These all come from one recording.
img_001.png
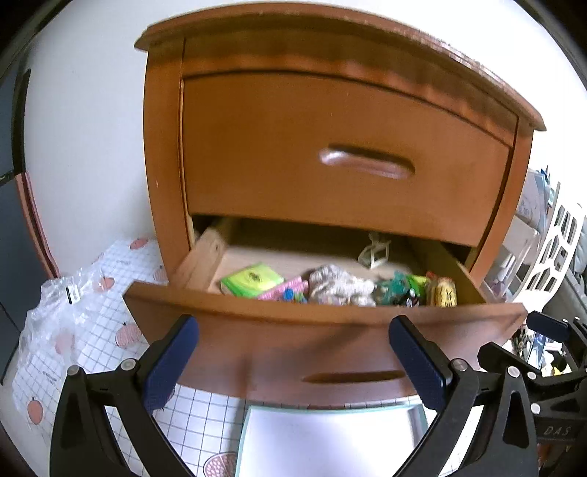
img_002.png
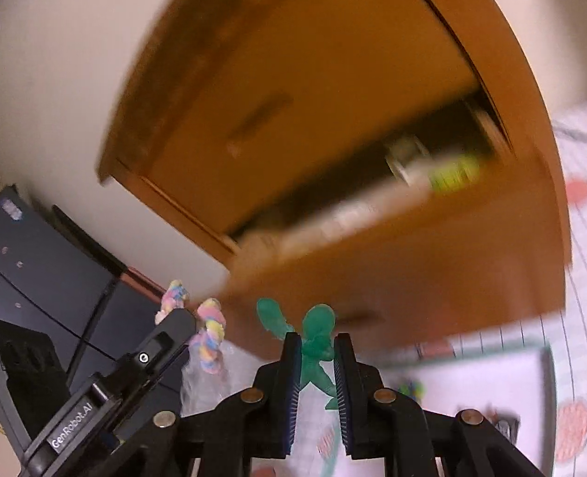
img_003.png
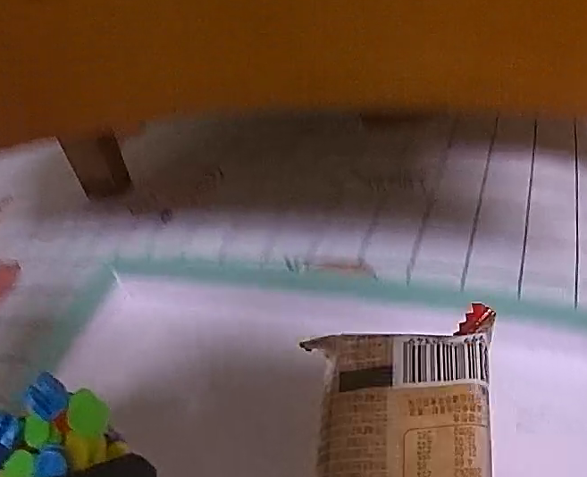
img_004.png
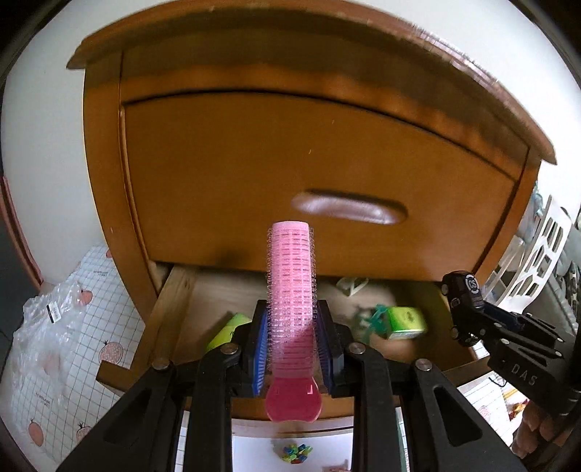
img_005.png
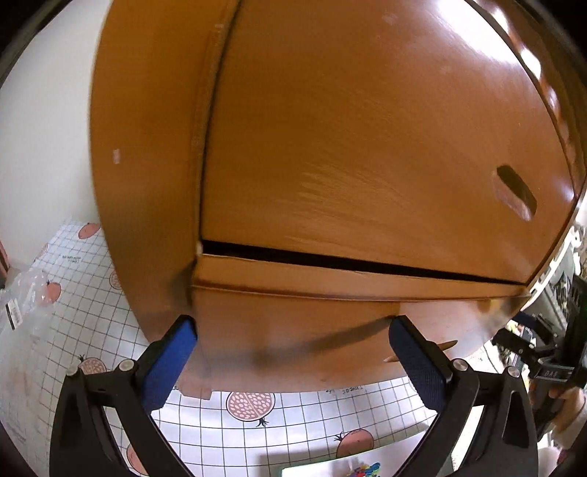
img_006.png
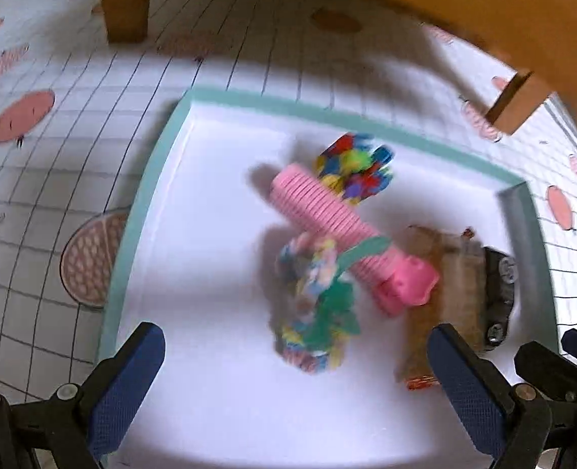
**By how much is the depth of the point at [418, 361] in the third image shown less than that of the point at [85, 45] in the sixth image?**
106 millimeters

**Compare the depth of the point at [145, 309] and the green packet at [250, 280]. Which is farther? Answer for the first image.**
The green packet at [250, 280]

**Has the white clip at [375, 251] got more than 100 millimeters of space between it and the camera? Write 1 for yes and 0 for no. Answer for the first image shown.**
1

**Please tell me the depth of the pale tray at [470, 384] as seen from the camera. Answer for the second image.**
271 millimeters

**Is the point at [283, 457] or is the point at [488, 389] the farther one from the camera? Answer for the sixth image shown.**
The point at [283, 457]

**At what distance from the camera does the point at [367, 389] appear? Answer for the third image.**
113 millimeters

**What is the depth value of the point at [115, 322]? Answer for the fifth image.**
282 millimeters

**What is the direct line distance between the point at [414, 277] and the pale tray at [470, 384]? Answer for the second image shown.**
235 millimeters

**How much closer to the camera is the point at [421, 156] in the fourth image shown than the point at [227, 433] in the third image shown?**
98 millimeters

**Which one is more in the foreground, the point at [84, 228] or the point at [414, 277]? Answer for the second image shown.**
The point at [414, 277]

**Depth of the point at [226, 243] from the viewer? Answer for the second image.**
419 millimeters

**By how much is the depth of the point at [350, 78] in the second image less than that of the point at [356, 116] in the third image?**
242 millimeters

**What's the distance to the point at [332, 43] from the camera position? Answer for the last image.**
272 millimeters

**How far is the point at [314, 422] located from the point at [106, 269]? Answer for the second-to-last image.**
474 millimeters

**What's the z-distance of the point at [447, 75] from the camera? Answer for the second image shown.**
170 millimeters

